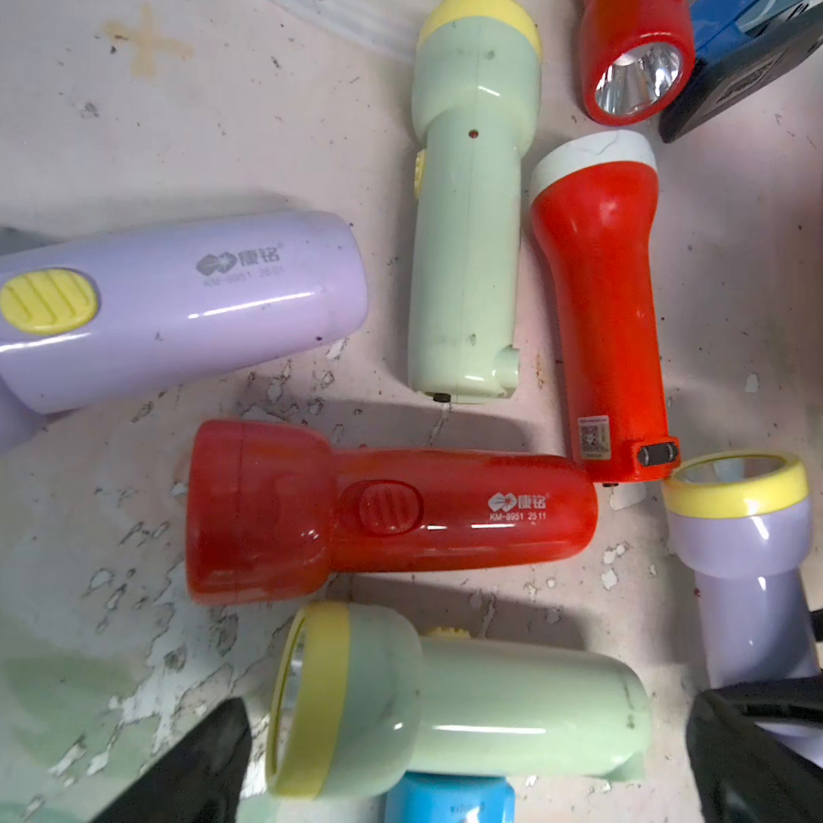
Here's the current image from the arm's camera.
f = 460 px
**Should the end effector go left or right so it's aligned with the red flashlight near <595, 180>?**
right

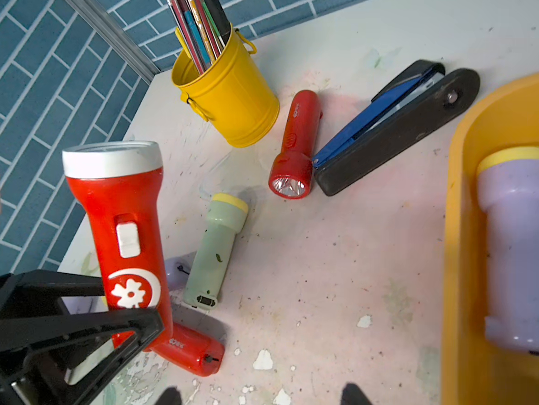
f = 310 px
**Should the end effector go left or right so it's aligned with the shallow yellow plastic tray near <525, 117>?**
right

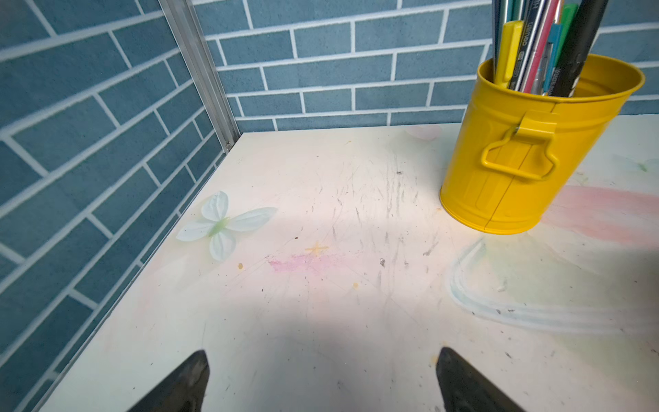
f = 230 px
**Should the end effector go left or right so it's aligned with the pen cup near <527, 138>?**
right

